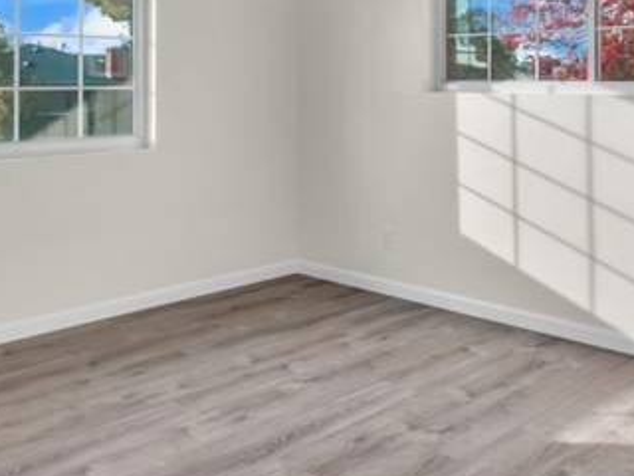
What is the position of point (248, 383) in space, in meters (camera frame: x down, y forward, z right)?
(0.59, 3.72, -0.26)

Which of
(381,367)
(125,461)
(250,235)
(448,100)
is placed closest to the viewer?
(125,461)

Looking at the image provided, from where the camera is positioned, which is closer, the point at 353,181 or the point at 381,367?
the point at 381,367

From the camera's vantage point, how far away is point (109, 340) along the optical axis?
442cm

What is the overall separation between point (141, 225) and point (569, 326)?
93.4 inches

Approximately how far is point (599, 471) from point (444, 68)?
2.60 m

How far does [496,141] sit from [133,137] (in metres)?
2.02

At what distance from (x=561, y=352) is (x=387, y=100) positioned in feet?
5.92

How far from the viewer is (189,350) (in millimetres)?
4198

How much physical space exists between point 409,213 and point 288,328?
960 millimetres

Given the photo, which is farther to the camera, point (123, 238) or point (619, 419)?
point (123, 238)

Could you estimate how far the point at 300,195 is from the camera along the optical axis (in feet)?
18.2

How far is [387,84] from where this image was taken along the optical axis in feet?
16.0

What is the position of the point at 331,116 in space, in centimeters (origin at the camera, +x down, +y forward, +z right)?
(-76, 525, 10)

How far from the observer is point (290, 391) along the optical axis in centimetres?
359

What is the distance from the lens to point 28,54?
14.8 feet

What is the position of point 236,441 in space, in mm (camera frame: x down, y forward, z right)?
(698, 3156, -260)

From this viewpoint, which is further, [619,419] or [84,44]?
[84,44]

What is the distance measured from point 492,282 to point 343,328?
31.6 inches

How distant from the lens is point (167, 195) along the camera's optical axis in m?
4.98

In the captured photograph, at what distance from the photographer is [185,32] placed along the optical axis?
16.1 feet

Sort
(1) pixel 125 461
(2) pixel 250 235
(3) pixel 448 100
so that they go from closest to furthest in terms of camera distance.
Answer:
(1) pixel 125 461 < (3) pixel 448 100 < (2) pixel 250 235
